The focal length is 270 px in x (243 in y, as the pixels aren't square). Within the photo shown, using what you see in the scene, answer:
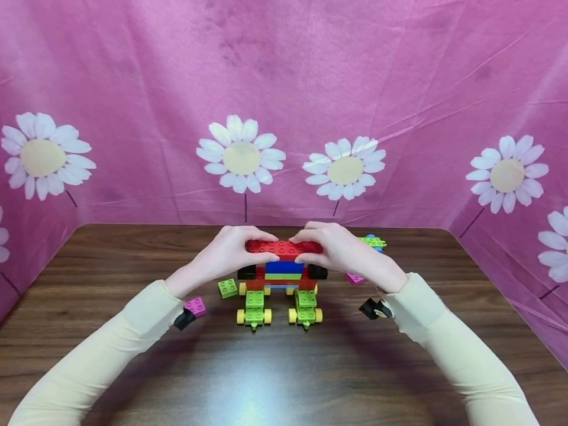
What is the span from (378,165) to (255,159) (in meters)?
0.271

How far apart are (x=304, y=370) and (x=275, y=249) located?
22.9 cm

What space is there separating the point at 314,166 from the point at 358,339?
0.385 m

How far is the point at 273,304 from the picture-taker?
548 millimetres

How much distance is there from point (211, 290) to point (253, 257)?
20.5 centimetres

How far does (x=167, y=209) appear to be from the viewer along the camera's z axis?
2.199 ft

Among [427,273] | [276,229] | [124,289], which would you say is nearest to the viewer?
[124,289]

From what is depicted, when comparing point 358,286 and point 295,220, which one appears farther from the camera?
point 295,220

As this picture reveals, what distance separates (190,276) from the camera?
35.6 cm

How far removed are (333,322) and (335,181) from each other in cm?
33.0

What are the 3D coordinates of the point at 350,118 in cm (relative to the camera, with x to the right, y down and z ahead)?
(12.5, -19.7, 51.3)

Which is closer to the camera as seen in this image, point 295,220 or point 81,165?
point 81,165

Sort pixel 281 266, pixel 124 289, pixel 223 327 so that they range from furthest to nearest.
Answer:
1. pixel 124 289
2. pixel 223 327
3. pixel 281 266

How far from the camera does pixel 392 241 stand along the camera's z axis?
73.7 centimetres

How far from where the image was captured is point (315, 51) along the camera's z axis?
422 millimetres

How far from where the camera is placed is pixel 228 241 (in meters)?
0.383

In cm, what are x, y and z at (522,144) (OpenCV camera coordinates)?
(50.1, -15.9, 57.0)

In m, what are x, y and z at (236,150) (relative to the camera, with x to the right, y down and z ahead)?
(-0.098, -0.141, 0.556)

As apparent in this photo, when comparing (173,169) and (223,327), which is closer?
(223,327)

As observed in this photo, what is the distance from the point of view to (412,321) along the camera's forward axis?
342 mm

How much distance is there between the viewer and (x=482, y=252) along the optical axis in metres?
0.666

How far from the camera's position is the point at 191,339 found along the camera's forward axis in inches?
18.47

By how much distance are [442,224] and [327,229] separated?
1.804ft
